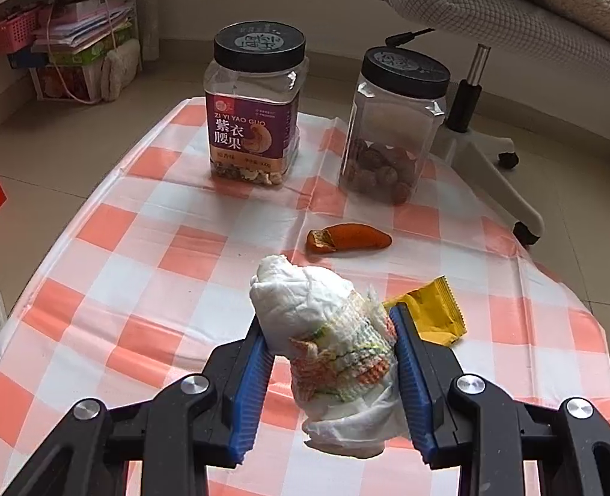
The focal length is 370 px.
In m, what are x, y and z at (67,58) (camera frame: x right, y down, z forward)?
(-0.750, -0.562, 0.856)

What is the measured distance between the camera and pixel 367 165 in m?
0.404

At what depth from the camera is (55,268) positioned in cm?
32.5

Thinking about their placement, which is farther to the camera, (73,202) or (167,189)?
(73,202)

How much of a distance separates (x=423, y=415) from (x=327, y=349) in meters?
0.034

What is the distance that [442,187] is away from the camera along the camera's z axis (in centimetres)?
45.5

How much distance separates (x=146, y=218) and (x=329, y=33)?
1.006 m

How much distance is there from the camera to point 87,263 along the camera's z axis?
33.6cm

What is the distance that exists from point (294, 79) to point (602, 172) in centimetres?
132.8

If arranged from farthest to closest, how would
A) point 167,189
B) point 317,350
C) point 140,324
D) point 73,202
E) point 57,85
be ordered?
point 57,85
point 73,202
point 167,189
point 140,324
point 317,350

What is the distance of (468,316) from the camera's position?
1.096ft

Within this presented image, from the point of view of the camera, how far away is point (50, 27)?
2.505 feet

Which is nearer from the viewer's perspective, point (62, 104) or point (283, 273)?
point (283, 273)

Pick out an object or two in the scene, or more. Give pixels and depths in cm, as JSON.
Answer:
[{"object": "orange-and-white checked table", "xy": [149, 260], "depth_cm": 34.8}, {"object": "yellow wrapper", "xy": [439, 317], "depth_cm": 31.8}, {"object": "orange peel", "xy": [348, 240], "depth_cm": 36.5}, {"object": "crumpled tissue wad", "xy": [335, 344], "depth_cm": 9.9}]

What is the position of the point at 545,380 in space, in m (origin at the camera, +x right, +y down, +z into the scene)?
(0.229, 0.133, 0.286)

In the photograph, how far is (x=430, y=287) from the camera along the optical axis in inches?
12.81

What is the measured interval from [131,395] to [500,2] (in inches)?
22.10

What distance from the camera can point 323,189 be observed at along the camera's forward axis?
0.425 meters
